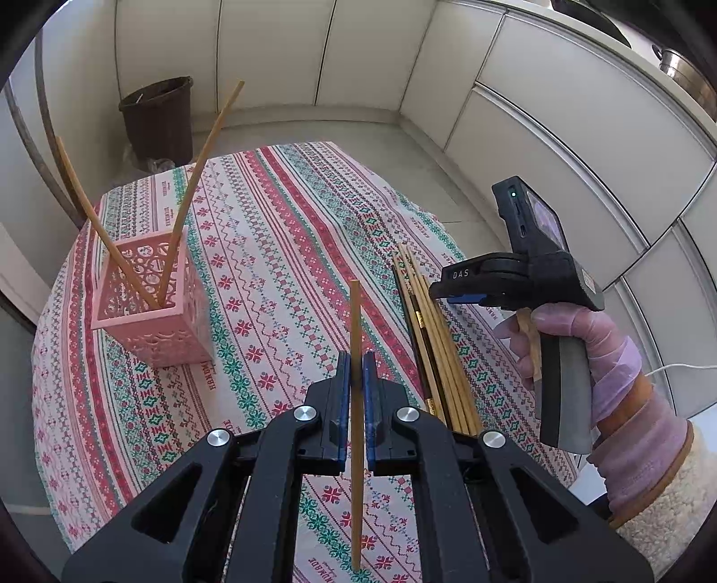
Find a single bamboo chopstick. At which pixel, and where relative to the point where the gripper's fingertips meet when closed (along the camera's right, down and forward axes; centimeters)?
[356,341], offset (-0.1, -1.3, -0.5)

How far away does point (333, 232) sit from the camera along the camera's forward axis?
1.050ft

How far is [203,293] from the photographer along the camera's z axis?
224 millimetres

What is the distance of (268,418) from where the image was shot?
20.7 centimetres

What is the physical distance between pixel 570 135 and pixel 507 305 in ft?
2.093

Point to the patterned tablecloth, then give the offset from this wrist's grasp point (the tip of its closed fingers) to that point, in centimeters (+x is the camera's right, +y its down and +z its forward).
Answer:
(278, 251), offset (-8.8, -8.0, 16.4)

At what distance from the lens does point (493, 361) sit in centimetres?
28.0

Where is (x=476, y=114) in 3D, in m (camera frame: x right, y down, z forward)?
(0.389, -0.589, 0.711)

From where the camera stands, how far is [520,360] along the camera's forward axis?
0.185 metres

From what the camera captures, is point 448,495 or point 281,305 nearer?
point 448,495

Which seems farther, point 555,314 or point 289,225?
point 289,225

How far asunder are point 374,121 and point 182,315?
128.0cm

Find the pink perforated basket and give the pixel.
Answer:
[153, 310]

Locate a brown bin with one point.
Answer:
(157, 117)

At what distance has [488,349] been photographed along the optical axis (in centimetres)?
28.8

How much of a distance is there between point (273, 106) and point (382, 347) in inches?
42.35

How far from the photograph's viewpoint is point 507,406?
9.95 inches

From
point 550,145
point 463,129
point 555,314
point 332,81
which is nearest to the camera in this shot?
point 555,314

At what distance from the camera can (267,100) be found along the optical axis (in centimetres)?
84.7

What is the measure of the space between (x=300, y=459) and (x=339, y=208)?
31.8 cm

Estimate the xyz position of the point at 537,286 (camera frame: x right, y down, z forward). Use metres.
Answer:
(0.117, -0.004, 0.155)
